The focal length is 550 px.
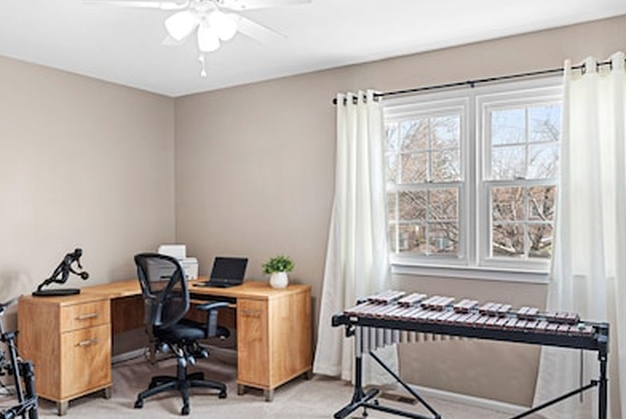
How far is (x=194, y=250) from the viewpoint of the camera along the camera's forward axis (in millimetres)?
5241

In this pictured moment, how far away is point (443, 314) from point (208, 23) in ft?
6.61

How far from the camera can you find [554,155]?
3.67 metres

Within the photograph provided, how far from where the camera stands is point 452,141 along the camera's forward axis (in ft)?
13.3

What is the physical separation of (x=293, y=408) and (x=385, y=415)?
0.63 metres

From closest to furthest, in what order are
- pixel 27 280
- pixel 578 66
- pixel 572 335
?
pixel 572 335 → pixel 578 66 → pixel 27 280

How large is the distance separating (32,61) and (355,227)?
8.99 feet

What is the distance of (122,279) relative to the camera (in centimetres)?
485

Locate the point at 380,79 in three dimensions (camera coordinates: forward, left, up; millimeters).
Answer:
(4304, -508, 977)

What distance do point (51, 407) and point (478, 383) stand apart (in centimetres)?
297

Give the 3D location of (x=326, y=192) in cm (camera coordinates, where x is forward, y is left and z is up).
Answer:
(451, -11, 13)

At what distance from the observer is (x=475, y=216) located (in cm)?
391

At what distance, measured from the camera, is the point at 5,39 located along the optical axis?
3651 mm

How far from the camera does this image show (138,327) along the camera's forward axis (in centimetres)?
492

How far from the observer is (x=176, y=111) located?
541 cm

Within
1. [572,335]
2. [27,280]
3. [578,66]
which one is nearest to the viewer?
[572,335]

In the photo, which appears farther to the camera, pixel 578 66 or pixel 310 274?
pixel 310 274

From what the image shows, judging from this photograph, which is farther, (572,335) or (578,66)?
(578,66)

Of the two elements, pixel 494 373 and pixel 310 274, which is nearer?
pixel 494 373

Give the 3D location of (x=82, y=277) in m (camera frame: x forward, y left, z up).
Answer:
(4.34, 1.87, -0.55)

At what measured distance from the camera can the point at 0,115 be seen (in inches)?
156

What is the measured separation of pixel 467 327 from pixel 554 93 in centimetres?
168

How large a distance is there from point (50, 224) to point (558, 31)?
3.87 meters
